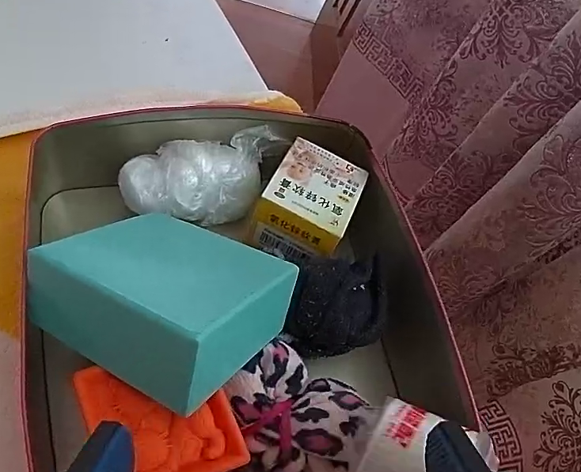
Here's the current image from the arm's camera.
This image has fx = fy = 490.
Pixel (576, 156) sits 26 cm from the camera.
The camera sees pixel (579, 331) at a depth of 33 cm.
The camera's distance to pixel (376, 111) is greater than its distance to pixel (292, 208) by 57 cm.
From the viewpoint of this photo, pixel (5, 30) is 33 cm away.
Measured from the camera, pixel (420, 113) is 52 cm away.
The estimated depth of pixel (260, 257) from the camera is 21 cm.
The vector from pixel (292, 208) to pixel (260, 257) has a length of 4 cm.
